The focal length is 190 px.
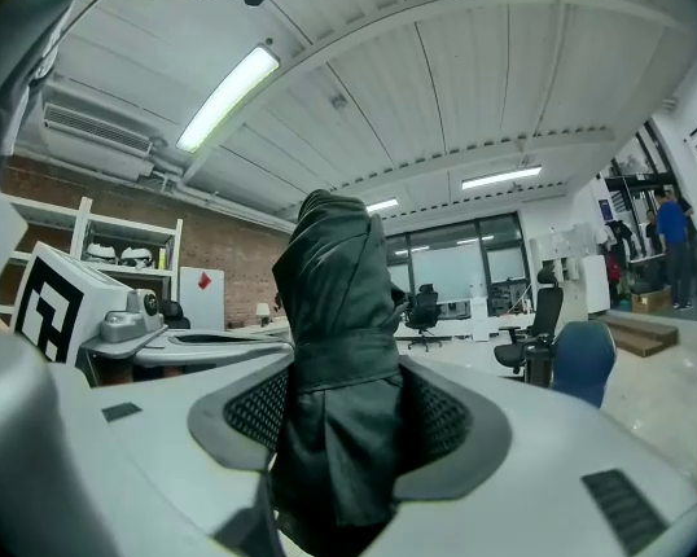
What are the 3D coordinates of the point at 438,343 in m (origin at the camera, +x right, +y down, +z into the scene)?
(1.857, 1.382, 3.789)

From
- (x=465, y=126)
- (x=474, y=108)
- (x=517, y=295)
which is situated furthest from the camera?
(x=517, y=295)

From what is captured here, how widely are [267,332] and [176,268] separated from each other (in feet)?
5.08

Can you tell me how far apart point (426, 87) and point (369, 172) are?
150.9 cm

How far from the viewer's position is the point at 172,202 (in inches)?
81.89

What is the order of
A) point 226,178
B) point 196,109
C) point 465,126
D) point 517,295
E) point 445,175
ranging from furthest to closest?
1. point 517,295
2. point 445,175
3. point 226,178
4. point 465,126
5. point 196,109

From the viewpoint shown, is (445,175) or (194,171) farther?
(445,175)

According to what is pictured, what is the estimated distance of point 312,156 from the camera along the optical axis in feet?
7.34

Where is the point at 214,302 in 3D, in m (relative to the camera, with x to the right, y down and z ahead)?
(-1.589, 0.309, 2.067)

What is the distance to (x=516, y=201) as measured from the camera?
318.3 centimetres

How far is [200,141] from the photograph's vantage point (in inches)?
48.49

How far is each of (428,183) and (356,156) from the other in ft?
4.84

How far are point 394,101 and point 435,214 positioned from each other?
3101 mm

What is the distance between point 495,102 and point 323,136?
77.50 inches

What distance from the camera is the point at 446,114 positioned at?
5.109 ft

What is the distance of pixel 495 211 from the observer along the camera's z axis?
11.531 ft

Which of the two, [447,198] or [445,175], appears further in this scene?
[447,198]

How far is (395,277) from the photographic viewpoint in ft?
15.86

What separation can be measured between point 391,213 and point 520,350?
3.66 meters

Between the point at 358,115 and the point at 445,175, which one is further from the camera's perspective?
the point at 445,175

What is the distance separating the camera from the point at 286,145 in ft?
6.52

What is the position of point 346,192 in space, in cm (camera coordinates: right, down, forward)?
(-3.3, -140.9, 300.7)

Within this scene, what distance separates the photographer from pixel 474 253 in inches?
152.74
